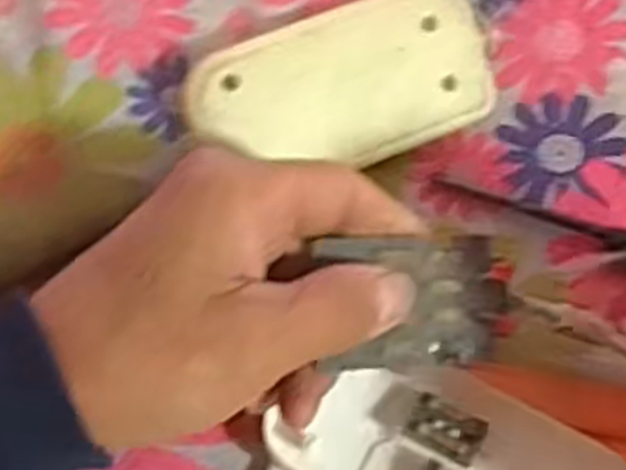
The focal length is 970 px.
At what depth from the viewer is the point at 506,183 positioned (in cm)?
37.5

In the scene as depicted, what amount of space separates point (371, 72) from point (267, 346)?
138 mm

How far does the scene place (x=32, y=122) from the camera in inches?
13.39

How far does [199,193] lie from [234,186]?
0.011 metres

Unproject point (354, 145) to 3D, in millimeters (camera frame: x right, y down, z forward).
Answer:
(15, -32, 358)

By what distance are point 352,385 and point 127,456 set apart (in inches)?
3.22

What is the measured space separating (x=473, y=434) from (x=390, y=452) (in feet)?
0.094

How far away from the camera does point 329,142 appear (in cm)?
35.4

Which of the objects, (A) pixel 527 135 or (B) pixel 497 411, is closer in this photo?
(B) pixel 497 411

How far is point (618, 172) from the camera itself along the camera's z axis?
372 mm

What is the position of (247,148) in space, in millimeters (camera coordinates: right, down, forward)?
(-23, -30, 347)

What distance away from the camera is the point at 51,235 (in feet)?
1.084

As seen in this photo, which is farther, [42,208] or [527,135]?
[527,135]

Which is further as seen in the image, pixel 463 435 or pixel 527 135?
pixel 527 135

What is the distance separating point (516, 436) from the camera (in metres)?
0.325

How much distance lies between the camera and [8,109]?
340 millimetres

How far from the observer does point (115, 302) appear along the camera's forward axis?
0.257 meters

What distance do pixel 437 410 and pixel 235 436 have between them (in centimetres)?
7.0

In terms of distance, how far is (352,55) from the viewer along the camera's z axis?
1.185 ft

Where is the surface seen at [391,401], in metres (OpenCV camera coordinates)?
(0.027, 0.058, 0.336)

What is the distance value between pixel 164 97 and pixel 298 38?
0.054m
